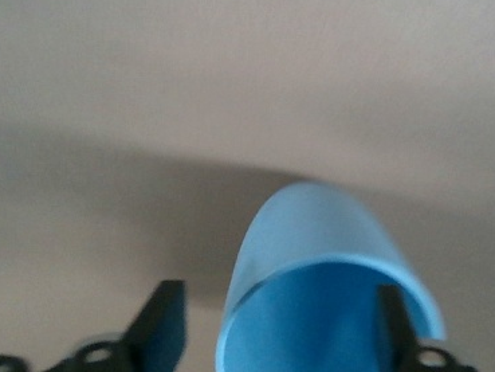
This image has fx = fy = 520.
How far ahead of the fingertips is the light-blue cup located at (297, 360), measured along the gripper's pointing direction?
2.1 in
